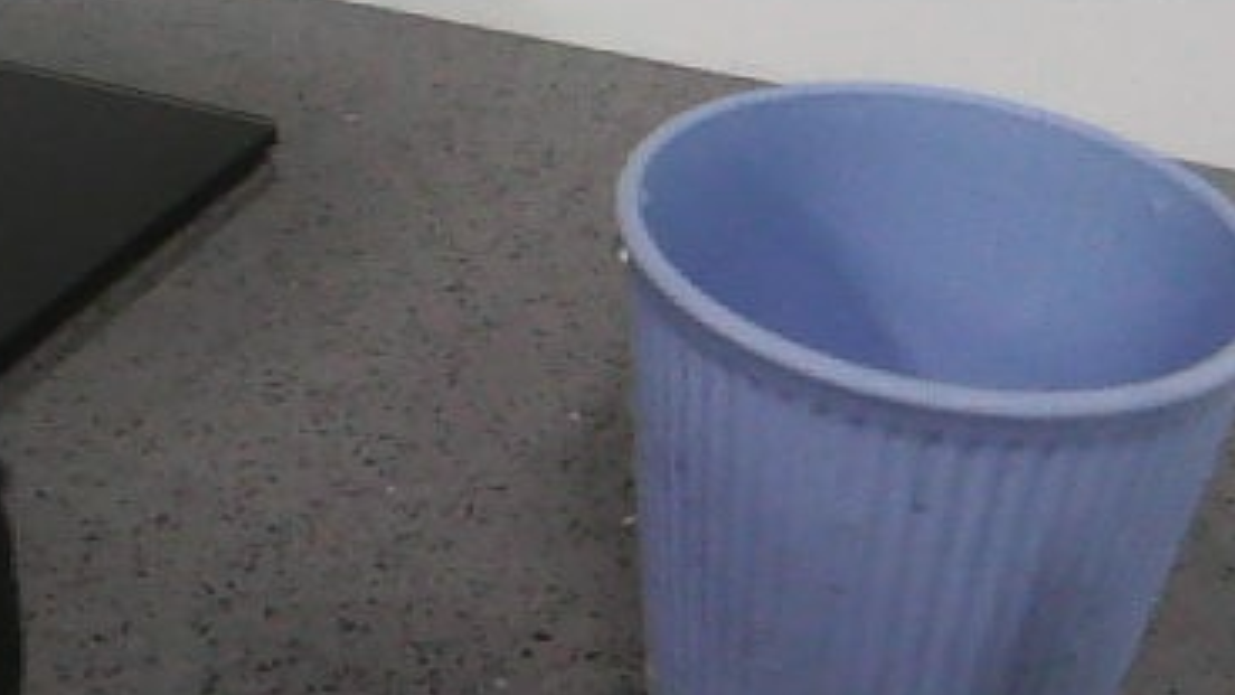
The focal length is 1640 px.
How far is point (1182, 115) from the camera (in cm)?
47.9
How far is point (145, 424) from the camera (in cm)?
33.3
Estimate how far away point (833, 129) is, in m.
0.24
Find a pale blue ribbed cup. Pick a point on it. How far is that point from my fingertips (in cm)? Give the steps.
Where the fingertips would meet: at (670, 575), depth ≈ 11.7 cm
Pale blue ribbed cup: at (951, 330), depth ≈ 24.2 cm
Forward = object depth − fingertip depth = 24.2 − 11.7 = 12.5 cm
Right of the fingertips ≈ 4.2 cm
Down from the fingertips ≈ -0.2 cm
Total distance = √(forward² + right² + down²) = √(12.5² + 4.2² + (-0.2)²) = 13.2 cm
